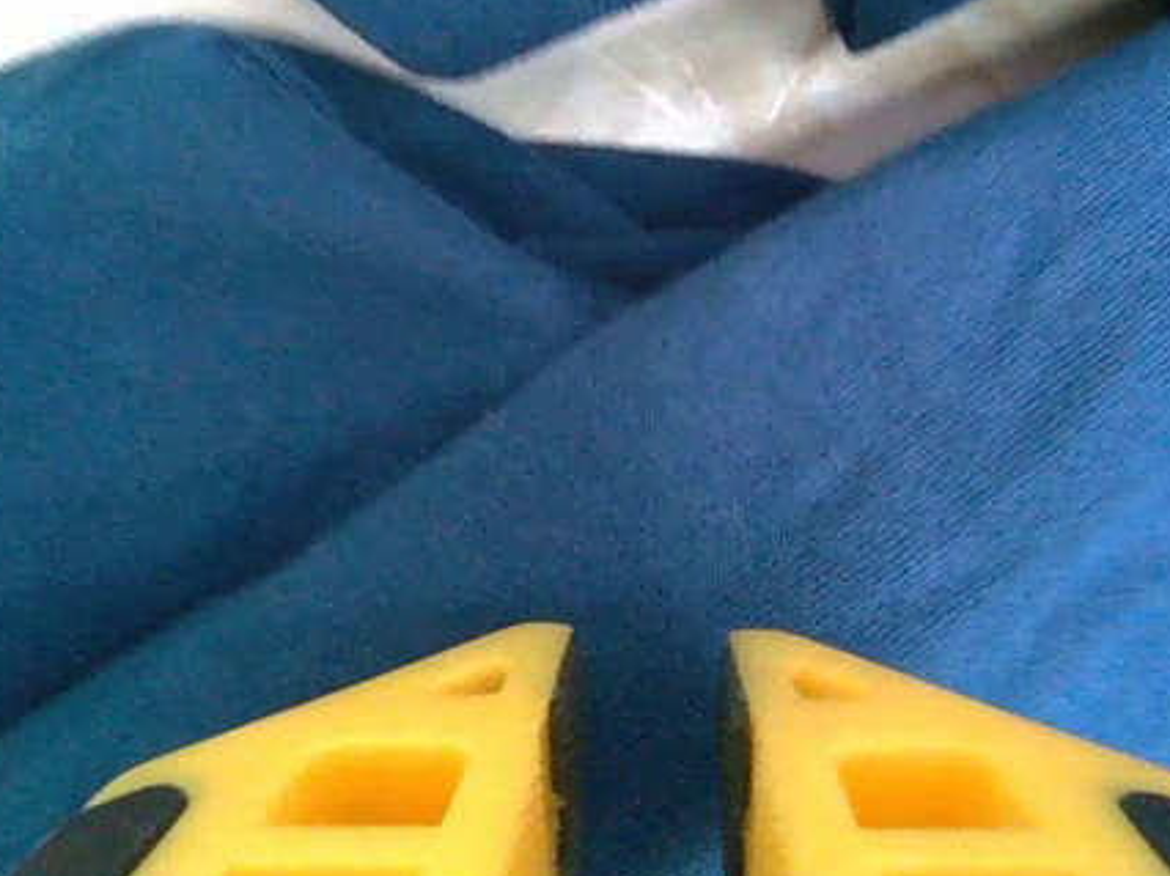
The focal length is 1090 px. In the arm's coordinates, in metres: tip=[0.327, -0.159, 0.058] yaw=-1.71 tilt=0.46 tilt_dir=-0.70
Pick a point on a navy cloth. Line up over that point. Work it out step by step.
Navy cloth: pixel (1020, 388)
Where the gripper would land: (635, 652)
Error right in the image ≈ 0.038 m
Error up in the image ≈ 0.024 m
Image right, in the arm's axes = (cos(yaw), sin(yaw)) = (cos(-1.71), sin(-1.71)) = (-0.139, -0.990)
Image up, in the arm's axes = (-sin(yaw), cos(yaw)) = (0.990, -0.139)
Move = error right × image right + error up × image up = 0.038 × (-0.139, -0.990) + 0.024 × (0.990, -0.139) = (0.018, -0.041) m
Goal = tip + move = (0.327, -0.159) + (0.018, -0.041) = (0.345, -0.200) m
Distance to move = √(0.018² + (-0.041)²) = 0.045 m
Lined up to begin with (within 0.02 m)? 0.045 ≥ 0.02, so no
